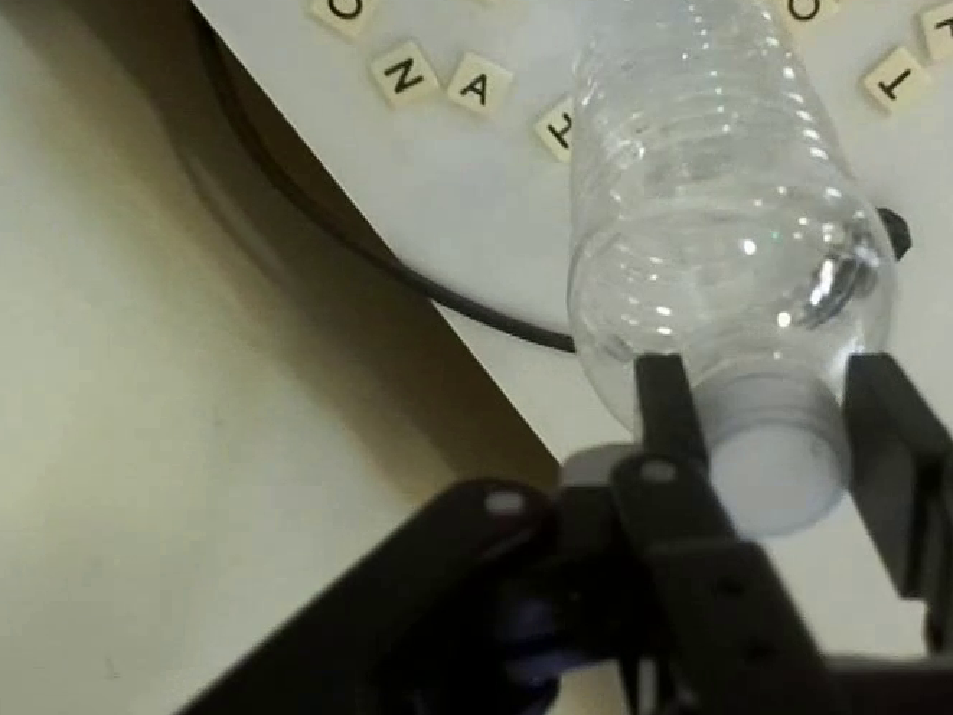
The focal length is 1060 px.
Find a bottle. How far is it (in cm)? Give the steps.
Position in the image: (731, 270)
Edge pixels: (572, 249), (892, 257)
Span in pixels = sqrt((892 - 572)^2 + (257 - 249)^2) = 320 px
Physical span: about 5.9 cm
Depth = focal length * physical span / span in pixels = 1060 * 5.9 / 320 = 19.5 cm
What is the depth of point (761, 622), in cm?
9.3
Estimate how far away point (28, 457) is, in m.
0.300
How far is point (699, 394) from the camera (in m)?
0.166
